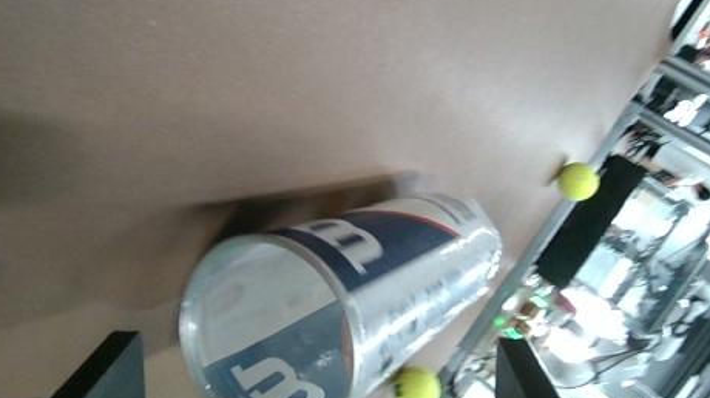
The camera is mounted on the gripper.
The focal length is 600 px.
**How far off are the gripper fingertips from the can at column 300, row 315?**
The fingertips are 55 mm from the can at column 300, row 315.

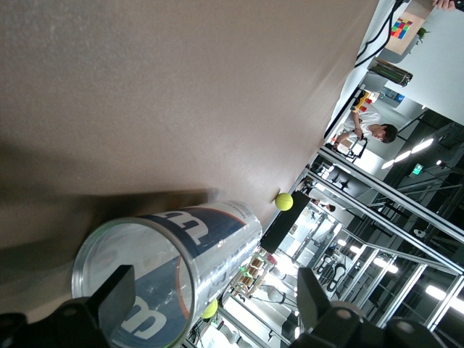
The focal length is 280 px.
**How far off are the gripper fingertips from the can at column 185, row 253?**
The fingertips are 31 mm from the can at column 185, row 253.

